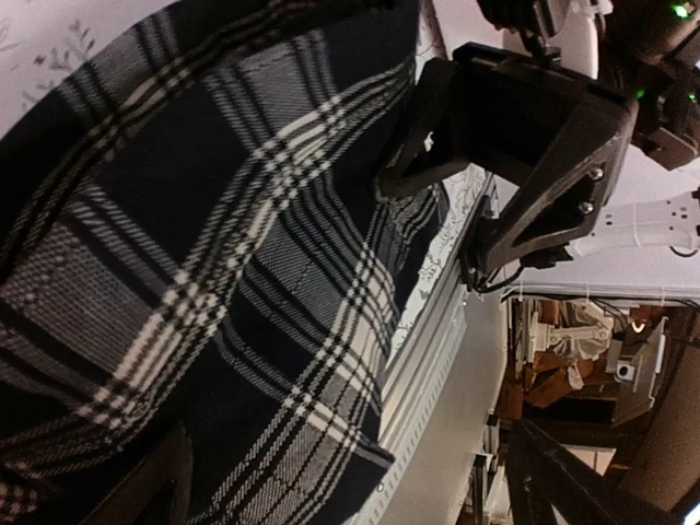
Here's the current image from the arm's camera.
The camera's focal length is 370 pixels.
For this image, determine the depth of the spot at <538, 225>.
I'd say 14.7 centimetres.
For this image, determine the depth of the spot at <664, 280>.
I'd say 60.3 centimetres.
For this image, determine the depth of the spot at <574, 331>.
I'd say 127.2 centimetres.
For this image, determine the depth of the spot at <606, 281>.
I'd say 67.9 centimetres.
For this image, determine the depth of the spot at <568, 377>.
I'd say 378.3 centimetres.
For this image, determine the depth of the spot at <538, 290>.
I'd say 76.8 centimetres.
